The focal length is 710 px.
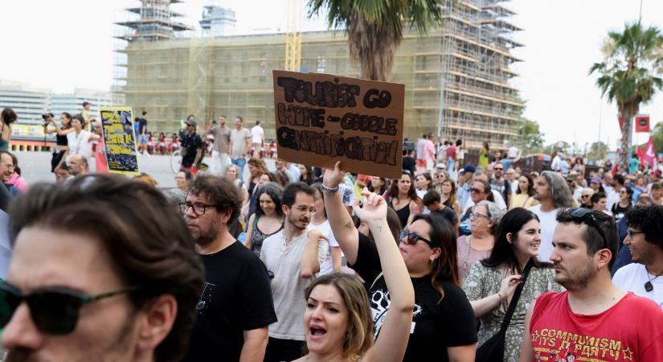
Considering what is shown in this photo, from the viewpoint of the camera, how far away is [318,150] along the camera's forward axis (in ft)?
13.7

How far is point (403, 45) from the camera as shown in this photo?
67.2m

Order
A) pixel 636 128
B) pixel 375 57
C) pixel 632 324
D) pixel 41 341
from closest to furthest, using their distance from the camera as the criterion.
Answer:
pixel 41 341
pixel 632 324
pixel 375 57
pixel 636 128

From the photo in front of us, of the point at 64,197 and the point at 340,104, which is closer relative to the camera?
the point at 64,197

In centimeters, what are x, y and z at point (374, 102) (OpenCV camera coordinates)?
(23, -43, 389)

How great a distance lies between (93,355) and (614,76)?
36.5 meters

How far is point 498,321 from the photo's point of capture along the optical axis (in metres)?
4.52

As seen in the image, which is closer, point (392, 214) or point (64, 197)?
point (64, 197)

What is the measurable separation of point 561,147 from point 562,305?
47235 millimetres

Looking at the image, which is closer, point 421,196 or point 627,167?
point 421,196

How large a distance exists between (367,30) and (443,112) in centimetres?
4872

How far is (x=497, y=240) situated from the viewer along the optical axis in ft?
16.7

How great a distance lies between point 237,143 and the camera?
16.8 meters

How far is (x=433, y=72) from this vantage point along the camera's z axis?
64.9 metres

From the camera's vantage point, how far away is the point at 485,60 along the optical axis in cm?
7181

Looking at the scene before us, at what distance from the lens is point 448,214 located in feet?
27.1

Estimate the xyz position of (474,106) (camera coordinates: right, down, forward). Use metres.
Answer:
(13.94, -7.24, 69.12)

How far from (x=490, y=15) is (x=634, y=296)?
7613 centimetres

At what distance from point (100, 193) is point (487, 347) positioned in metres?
3.32

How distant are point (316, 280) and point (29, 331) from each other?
88.6 inches

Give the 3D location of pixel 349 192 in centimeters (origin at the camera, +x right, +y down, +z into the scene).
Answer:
(14, 9, 545)

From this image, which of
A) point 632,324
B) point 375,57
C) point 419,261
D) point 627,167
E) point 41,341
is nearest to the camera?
point 41,341

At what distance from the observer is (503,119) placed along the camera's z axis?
76688 millimetres
